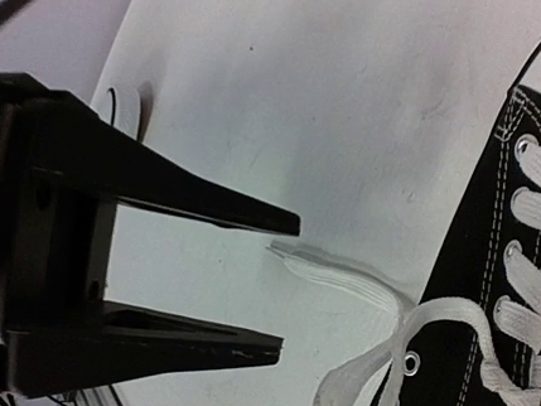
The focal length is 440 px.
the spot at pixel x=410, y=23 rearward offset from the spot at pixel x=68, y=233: 6.2cm
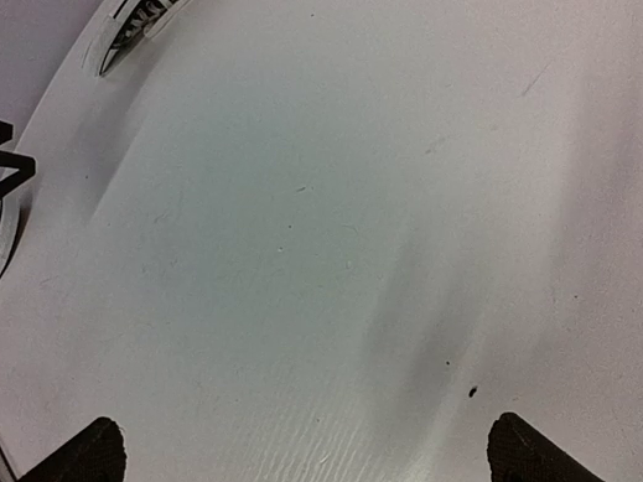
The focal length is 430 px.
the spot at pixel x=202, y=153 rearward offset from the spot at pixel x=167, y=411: 6.4cm
